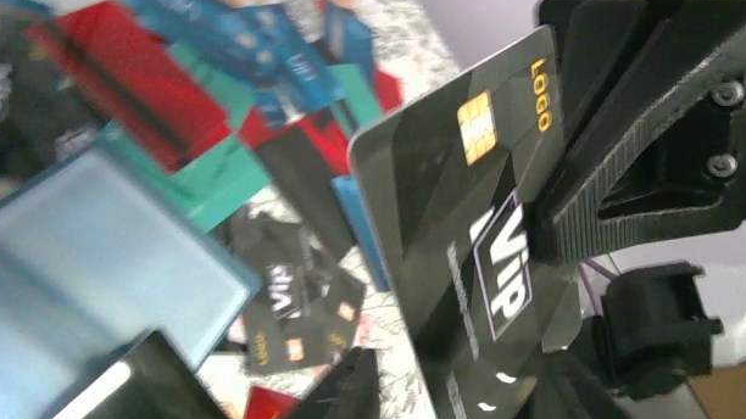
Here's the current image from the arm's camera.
If the camera's view of one object were obstructed by the other after lining them up, which would be getting obstructed, the red card near <269, 404> or the black VIP card near <460, 155>?
Answer:
The red card
Which direction, right or left, is a sideways-moving arm going if it passes over the red card near <269, 404> before the black VIP card near <460, 155>?
Answer:
Right
If the arm adds an item to the right end of the row formed by the black VIP card near <460, 155> and the red card near <269, 404>, which one does it go next to, the black VIP card near <460, 155> or the red card near <269, 404>?
Answer:
The black VIP card
In pixel coordinates where y counts downward from the top row, which of the black VIP card near <460, 155> or the red card near <269, 404> has the larger y value?
Answer:
The red card
Plotting raw top-origin pixel (x, y) centers on a standard y-up chart, which point sits nearer the chart's top, the red card near <269, 404> or the black VIP card near <460, 155>?
Answer:
The red card
